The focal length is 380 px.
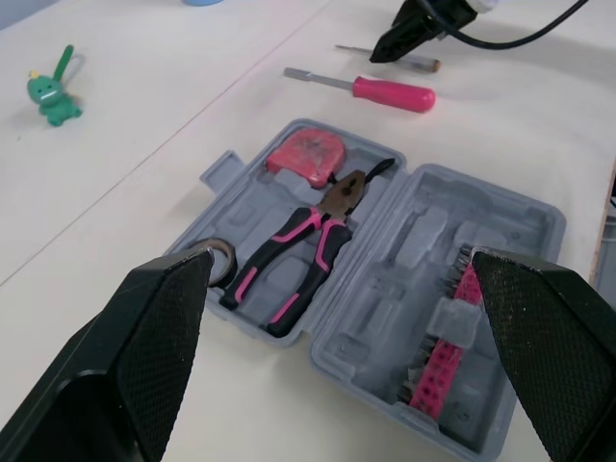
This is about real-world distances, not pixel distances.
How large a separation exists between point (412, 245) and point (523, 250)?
0.275 ft

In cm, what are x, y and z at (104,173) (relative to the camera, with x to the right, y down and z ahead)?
(-19.9, -5.7, 36.9)

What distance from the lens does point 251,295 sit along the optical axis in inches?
10.77

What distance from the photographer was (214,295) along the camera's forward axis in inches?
10.59

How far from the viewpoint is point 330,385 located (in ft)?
0.802

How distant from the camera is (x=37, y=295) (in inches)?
11.60

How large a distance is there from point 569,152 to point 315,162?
24.2 cm

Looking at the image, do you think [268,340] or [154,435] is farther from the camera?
[268,340]

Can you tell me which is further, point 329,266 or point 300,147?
point 300,147

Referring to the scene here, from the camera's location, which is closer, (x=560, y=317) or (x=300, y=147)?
(x=560, y=317)

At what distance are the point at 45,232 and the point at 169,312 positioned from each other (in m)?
0.328

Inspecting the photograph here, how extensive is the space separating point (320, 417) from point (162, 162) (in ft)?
0.904

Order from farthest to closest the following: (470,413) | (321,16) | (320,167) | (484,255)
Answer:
(321,16), (320,167), (470,413), (484,255)

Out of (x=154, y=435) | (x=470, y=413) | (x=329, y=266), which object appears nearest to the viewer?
(x=154, y=435)

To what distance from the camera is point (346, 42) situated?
0.483 m

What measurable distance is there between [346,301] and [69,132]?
0.358 m

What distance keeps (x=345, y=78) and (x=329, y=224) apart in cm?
22.6

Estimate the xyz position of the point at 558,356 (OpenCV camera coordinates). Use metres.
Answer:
(0.045, 0.022, 0.068)

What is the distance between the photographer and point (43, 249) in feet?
1.050

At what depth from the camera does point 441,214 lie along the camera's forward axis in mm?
299

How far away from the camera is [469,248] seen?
11.02 inches

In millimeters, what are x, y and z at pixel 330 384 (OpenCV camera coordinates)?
(14, 98, 245)

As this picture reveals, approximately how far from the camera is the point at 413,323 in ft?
0.843
